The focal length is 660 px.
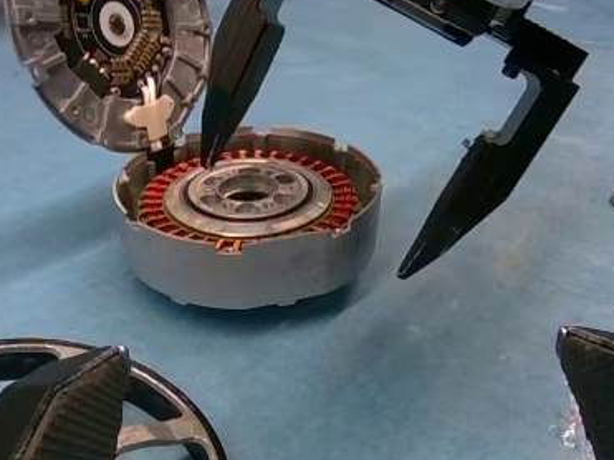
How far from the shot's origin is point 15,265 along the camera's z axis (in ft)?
0.791

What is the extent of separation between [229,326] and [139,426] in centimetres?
6.1

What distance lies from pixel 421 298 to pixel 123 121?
0.128m

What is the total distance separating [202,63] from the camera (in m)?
0.275

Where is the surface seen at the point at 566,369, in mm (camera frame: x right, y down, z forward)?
(41, 23, 104)

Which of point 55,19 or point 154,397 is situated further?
point 55,19

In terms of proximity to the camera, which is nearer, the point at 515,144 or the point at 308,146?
the point at 515,144

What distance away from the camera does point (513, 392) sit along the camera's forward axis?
0.195 metres

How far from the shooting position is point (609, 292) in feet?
0.790

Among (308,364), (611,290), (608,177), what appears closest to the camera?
(308,364)

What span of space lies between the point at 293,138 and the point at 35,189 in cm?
11.9

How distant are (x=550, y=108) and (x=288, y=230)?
8.7 centimetres

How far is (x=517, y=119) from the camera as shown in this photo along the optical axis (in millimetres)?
192

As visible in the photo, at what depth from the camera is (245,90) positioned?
21.1cm

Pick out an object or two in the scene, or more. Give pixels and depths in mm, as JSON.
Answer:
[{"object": "housing", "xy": [247, 214], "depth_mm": 222}]

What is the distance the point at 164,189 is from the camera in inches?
9.55

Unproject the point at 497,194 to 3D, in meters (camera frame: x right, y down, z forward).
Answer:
(0.055, -0.010, 0.193)

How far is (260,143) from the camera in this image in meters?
0.275
